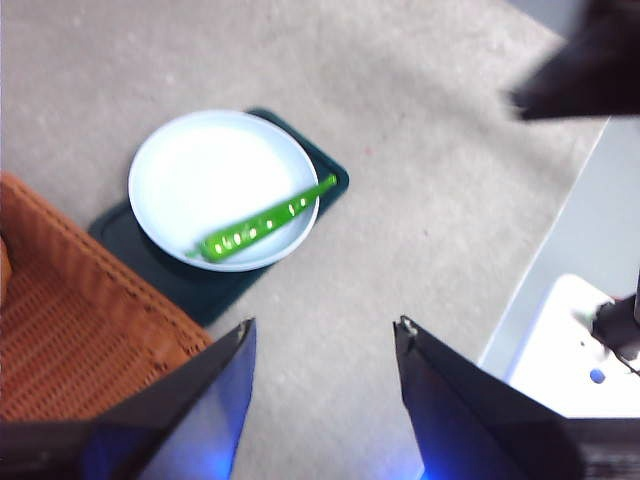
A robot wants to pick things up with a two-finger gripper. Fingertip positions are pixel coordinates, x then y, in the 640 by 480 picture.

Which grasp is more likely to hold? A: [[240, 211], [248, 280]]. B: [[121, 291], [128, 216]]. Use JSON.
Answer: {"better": "A", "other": "finger_hits_object"}

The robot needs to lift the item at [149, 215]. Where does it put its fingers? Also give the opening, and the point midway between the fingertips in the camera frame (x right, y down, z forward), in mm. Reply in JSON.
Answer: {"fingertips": [[284, 192], [341, 195]], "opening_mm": 68, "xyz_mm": [-17, -56, 541]}

